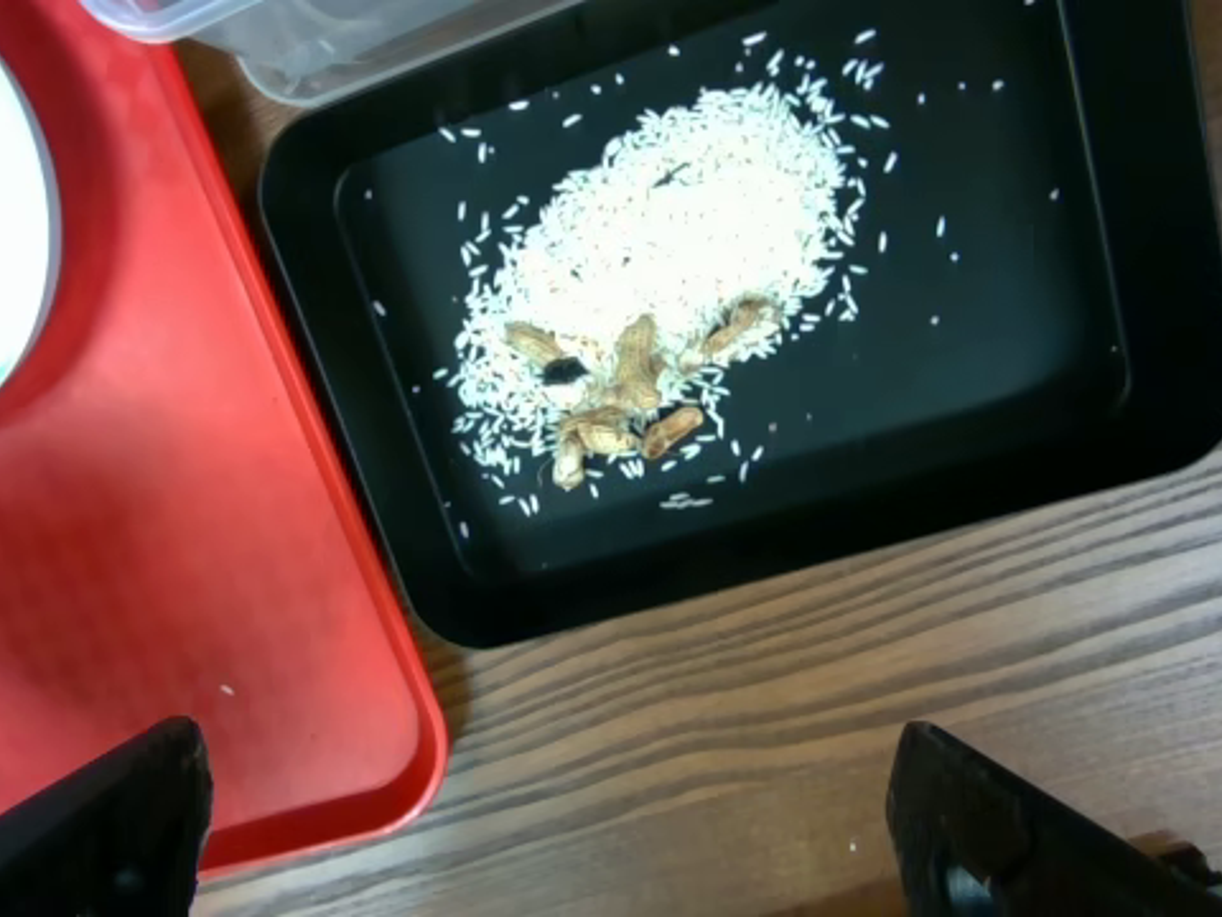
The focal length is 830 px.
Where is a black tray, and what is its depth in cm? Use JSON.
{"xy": [981, 416], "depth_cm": 28.9}
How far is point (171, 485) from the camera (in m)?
0.33
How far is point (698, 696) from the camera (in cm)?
32.7
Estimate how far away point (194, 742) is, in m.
0.09
